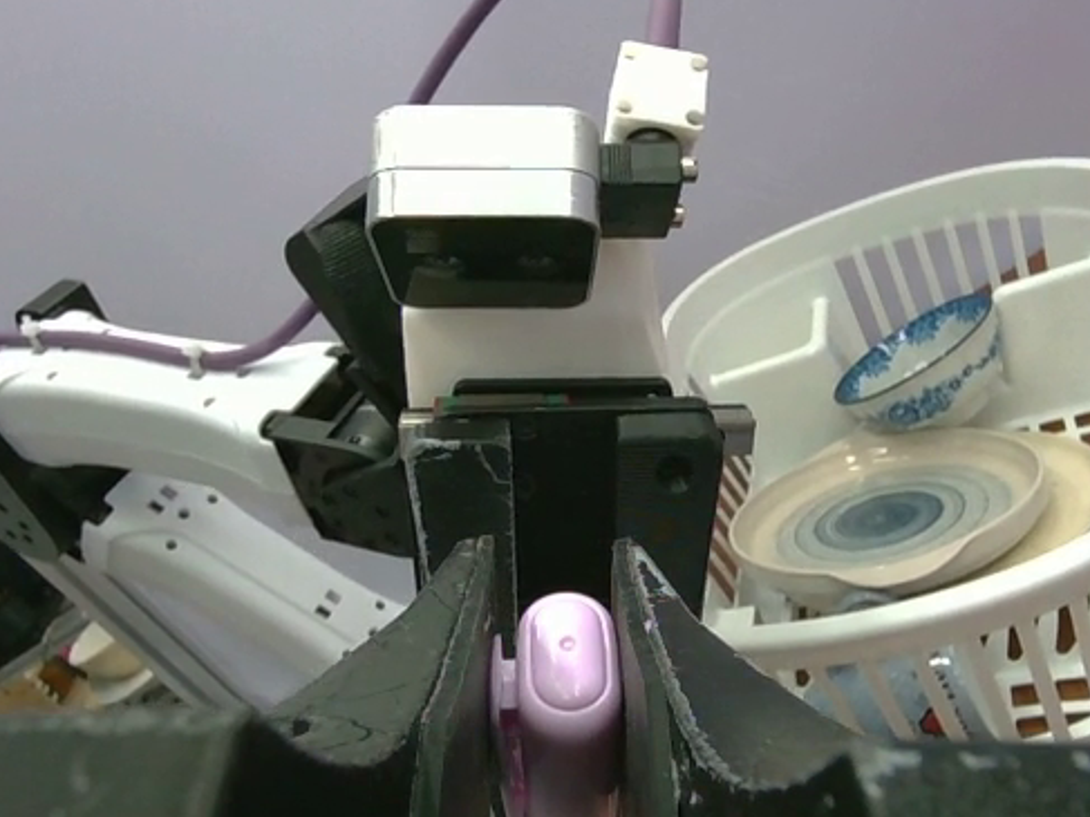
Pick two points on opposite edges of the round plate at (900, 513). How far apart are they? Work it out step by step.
Real span ~ 18.4 cm
Edges: (732, 545), (1043, 483)
Span in pixels = sqrt((1043 - 732)**2 + (545 - 483)**2) = 317 px
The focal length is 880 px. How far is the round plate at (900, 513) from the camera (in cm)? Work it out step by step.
Depth = focal length * real span / span in pixels = 880 * 18.4 / 317 = 51.1 cm
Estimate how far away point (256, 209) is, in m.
0.64
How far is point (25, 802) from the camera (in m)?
0.03
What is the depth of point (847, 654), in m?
0.36
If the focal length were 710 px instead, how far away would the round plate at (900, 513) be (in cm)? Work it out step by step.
Depth = focal length * real span / span in pixels = 710 * 18.4 / 317 = 41.2 cm
